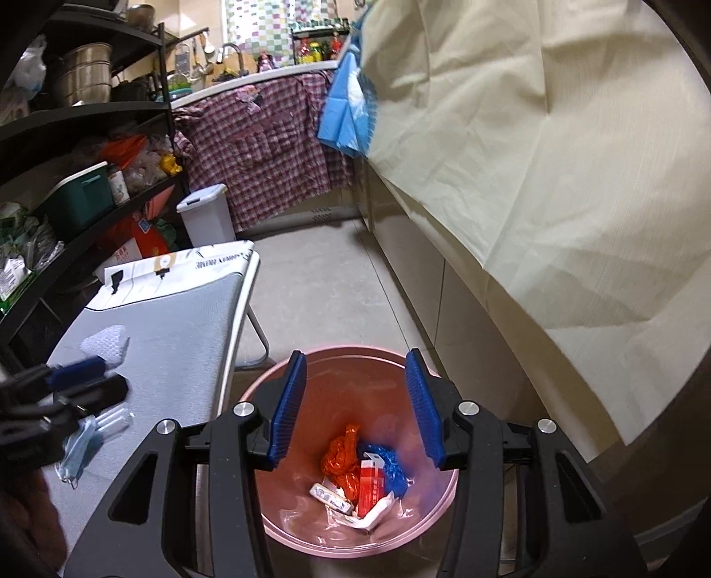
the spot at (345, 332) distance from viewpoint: 30.0 in.
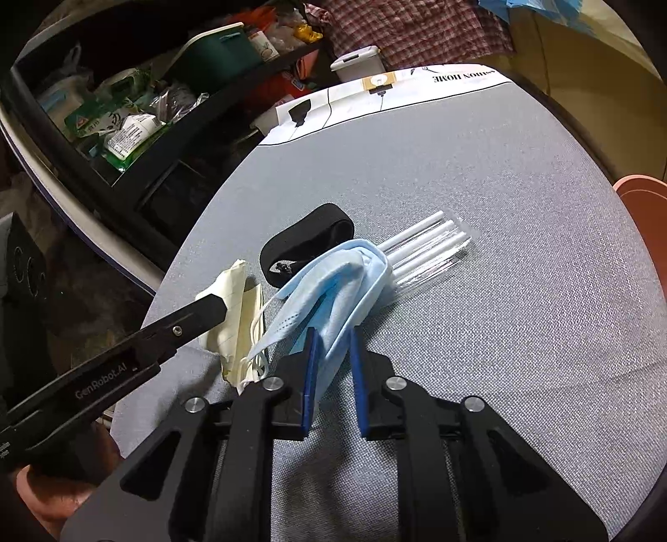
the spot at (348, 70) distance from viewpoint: 29.7 in.
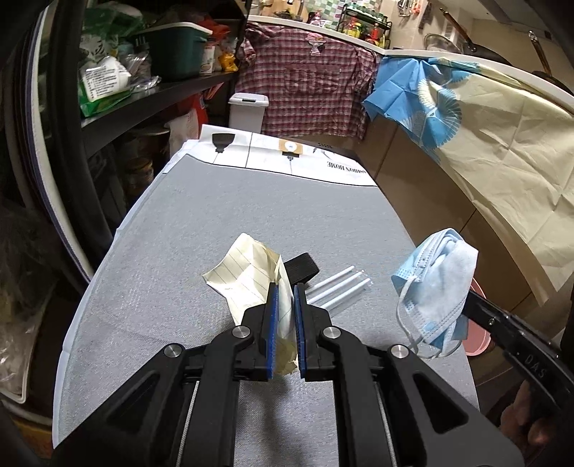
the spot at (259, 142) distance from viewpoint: 18.9 in.
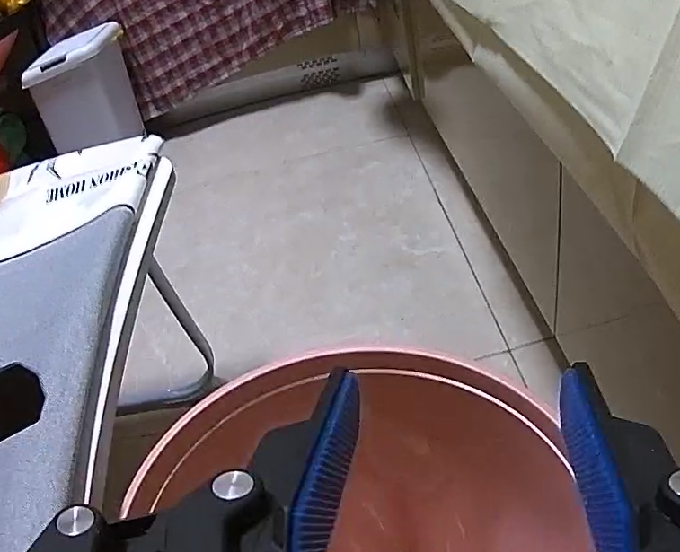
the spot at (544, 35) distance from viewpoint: 6.9 in.
